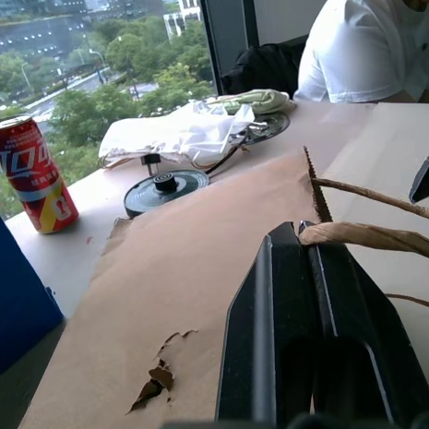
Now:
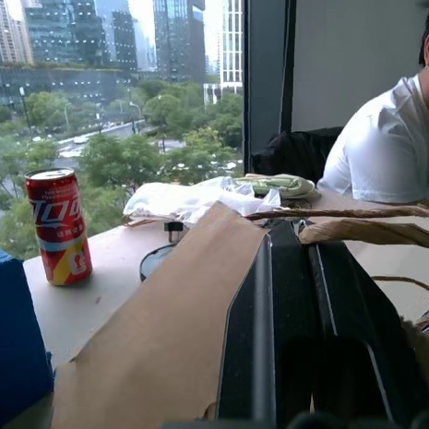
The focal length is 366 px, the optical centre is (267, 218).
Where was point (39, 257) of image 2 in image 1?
[23, 212]
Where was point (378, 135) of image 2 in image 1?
[347, 30]
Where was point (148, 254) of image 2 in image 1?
[131, 189]
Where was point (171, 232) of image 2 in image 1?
[149, 166]
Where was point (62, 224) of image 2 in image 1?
[34, 172]
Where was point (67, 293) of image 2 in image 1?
[58, 239]
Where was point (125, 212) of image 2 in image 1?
[101, 155]
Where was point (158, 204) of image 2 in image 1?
[131, 139]
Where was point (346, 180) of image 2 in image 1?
[321, 87]
